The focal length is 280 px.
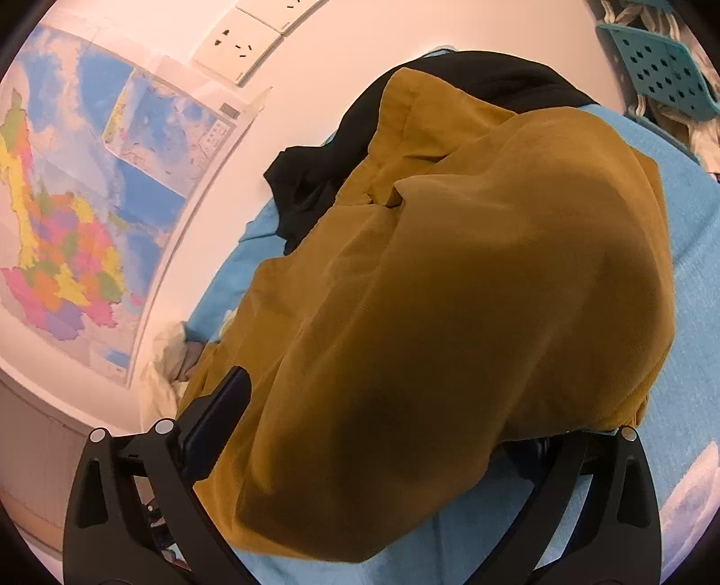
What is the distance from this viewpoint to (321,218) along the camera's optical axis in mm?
215

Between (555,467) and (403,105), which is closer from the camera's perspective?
(555,467)

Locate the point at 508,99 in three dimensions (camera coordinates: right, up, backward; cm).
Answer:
(10.0, 12.9, -13.2)

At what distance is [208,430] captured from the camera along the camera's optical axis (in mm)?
71

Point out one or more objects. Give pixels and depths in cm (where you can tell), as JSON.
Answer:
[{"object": "teal perforated stool", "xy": [662, 72]}, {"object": "map", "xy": [67, 224]}, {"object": "black garment", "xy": [358, 129], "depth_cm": 20.6}]

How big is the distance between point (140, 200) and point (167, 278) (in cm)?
15.7

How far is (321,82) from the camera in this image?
252 millimetres

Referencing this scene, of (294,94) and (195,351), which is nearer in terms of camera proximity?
(294,94)

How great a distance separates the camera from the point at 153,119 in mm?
232

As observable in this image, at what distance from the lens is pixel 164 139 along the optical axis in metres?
0.257

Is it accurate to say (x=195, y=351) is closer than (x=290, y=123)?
No

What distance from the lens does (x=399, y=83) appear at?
15.4 centimetres

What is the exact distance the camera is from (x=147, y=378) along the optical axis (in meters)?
0.374

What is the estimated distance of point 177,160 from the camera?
0.930 feet

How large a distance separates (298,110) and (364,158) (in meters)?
0.147

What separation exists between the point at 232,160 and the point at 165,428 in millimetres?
340

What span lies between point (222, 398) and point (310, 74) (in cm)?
33.0

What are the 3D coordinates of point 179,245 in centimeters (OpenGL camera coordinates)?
(-28.7, 7.6, -37.2)
